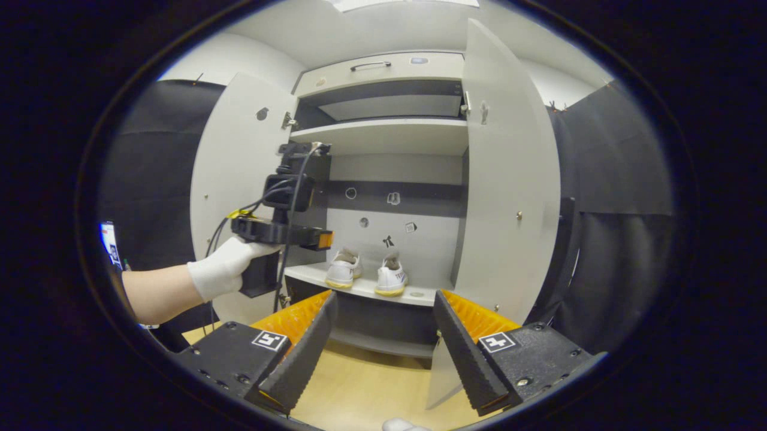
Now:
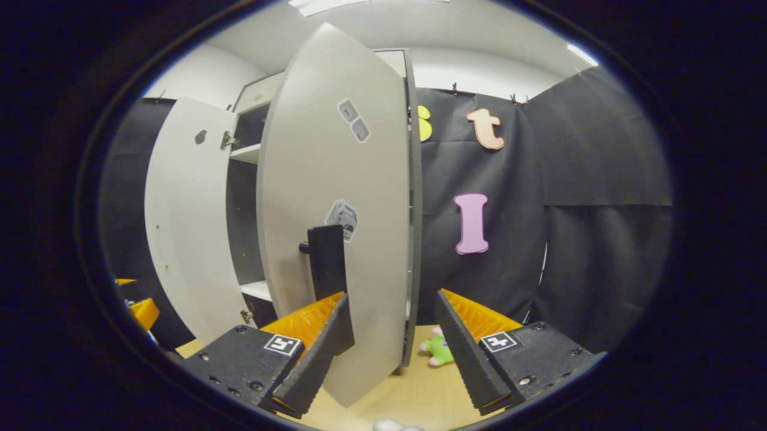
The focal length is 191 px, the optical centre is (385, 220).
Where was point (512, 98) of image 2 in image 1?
[551, 105]
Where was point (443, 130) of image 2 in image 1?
hidden
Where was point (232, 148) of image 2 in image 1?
[292, 129]
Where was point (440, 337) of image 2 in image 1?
hidden
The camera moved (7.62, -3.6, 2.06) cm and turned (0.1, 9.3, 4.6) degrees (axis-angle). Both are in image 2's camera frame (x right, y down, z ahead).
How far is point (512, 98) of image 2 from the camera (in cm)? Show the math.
In image 1: (551, 105)
Lens distortion: too large to triangulate
Depth ≈ 72.6 cm
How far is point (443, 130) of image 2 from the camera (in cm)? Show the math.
In image 1: hidden, so can't triangulate
Depth ≈ 85.1 cm
